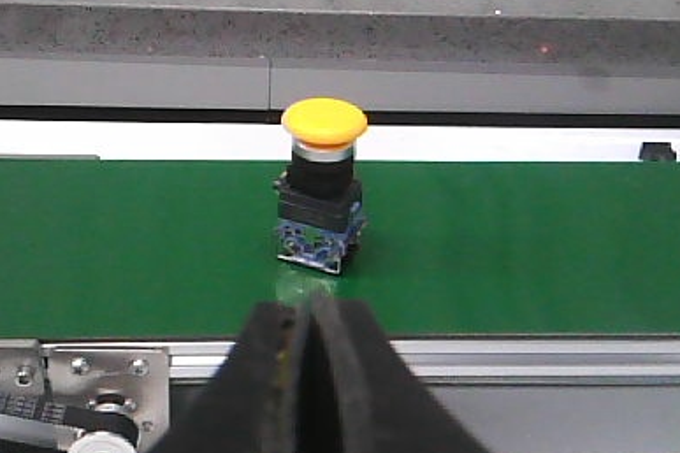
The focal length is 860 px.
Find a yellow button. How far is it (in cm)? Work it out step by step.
Pixel: (327, 123)
Edge pixels: (282, 122), (366, 122)
Apparent size = 366 - 282 = 84 px
True size: about 3.7 cm
Distance from the camera = focal length * true size / apparent size = 860 * 3.7 / 84 = 37.9 cm
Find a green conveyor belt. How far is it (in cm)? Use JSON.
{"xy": [46, 250], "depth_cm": 41.0}
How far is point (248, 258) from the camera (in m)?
0.409
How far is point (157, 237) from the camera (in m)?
0.422
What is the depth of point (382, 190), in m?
0.468
